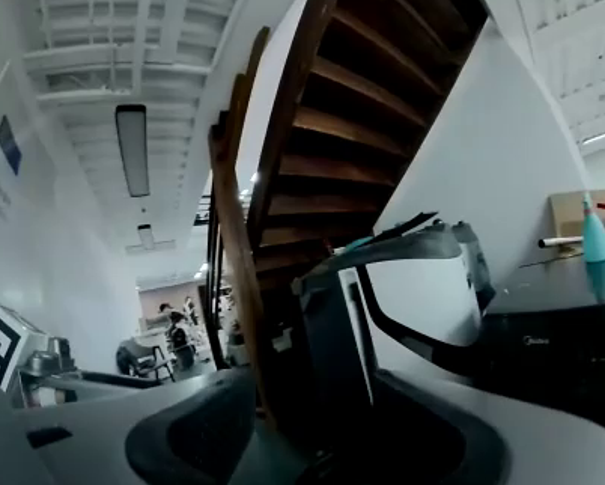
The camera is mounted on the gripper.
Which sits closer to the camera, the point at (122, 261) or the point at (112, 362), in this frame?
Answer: point at (112, 362)
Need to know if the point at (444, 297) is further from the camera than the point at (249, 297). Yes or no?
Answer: no
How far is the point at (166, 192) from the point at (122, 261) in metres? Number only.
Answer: 2.00
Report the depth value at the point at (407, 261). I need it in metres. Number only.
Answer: 0.65
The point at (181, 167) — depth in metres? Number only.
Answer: 2.35
